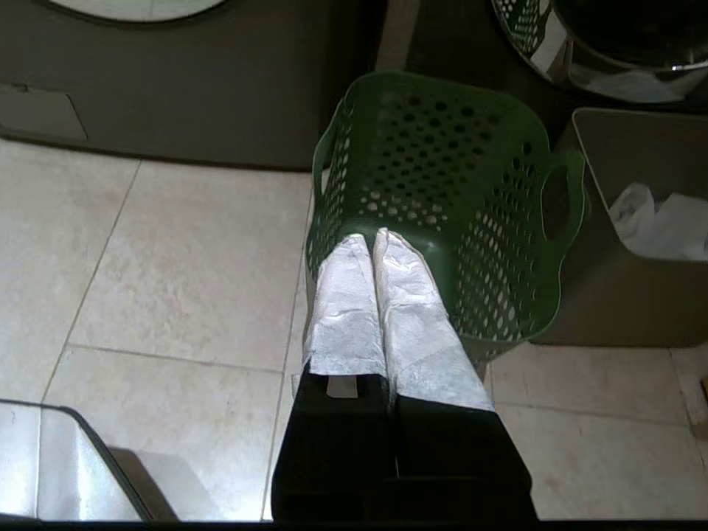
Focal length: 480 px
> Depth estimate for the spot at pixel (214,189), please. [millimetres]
Roughly 894 millimeters
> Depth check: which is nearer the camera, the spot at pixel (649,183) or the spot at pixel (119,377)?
The spot at pixel (119,377)
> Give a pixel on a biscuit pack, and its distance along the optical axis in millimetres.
Not in view
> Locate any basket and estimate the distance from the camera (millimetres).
(448,192), 811 millimeters
